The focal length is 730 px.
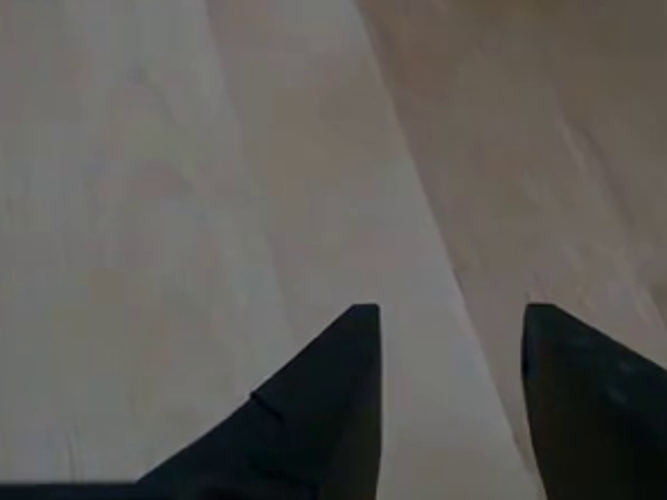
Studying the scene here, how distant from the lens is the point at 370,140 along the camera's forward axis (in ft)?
0.646

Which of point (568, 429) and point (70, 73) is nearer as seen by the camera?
point (568, 429)

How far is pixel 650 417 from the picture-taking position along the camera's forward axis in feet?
0.223

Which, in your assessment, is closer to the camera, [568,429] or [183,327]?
[568,429]

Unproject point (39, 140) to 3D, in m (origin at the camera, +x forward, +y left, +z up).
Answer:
(0.212, 0.083, 0.031)

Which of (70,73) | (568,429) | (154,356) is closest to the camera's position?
(568,429)

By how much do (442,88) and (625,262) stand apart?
0.067m

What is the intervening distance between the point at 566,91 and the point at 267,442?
0.157 metres

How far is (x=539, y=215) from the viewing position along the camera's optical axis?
0.183m

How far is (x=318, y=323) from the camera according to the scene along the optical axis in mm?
183

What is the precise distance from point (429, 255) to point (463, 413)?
0.129 ft

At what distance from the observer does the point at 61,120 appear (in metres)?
0.213

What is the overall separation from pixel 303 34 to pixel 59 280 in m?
0.096

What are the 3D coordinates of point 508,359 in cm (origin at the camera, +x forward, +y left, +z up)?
(17.3, -4.2, -2.6)

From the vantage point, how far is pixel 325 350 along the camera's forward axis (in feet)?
0.288

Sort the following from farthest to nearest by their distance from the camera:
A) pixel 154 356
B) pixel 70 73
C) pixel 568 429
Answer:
pixel 70 73
pixel 154 356
pixel 568 429

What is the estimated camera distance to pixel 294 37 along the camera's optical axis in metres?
0.211

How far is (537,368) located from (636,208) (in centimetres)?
10.3

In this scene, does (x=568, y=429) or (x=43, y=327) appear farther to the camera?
(x=43, y=327)

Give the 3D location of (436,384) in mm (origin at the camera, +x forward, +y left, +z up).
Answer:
(174, -25, -32)

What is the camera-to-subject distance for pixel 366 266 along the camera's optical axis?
0.610 ft

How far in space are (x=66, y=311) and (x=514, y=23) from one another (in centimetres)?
14.5

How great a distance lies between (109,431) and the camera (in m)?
0.182
